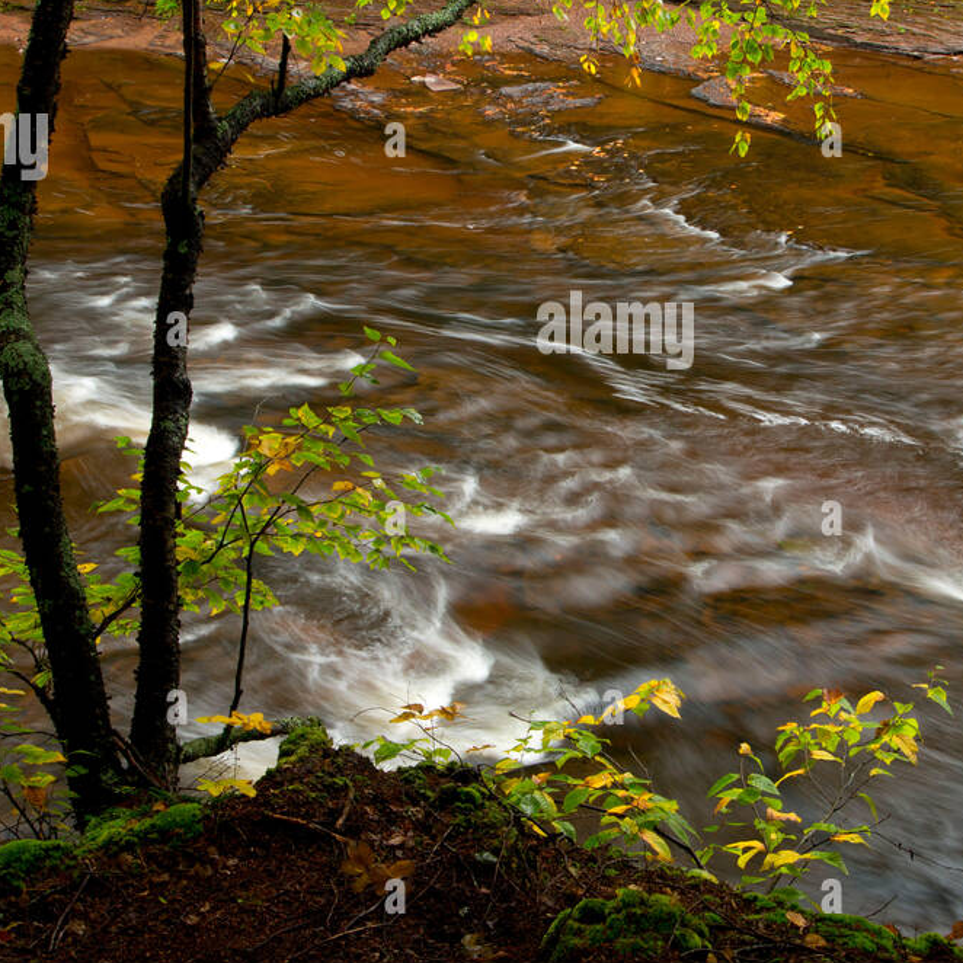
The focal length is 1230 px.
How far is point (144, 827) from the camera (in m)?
3.400
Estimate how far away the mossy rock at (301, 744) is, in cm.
413.7
